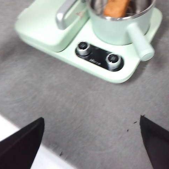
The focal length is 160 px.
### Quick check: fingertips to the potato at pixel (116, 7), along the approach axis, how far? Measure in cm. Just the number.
28.8

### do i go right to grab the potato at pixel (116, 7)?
Yes

